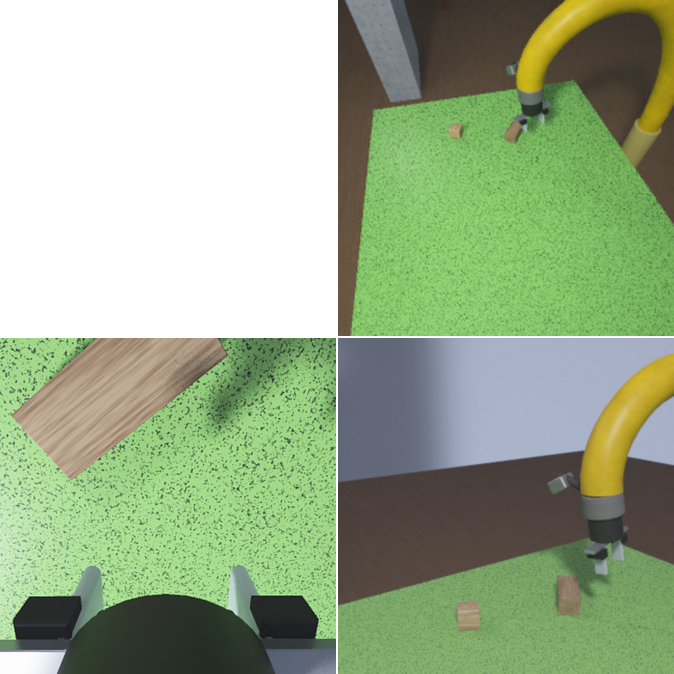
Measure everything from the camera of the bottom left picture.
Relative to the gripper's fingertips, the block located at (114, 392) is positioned 2.4 cm to the left, 8.0 cm up and 4.4 cm forward.
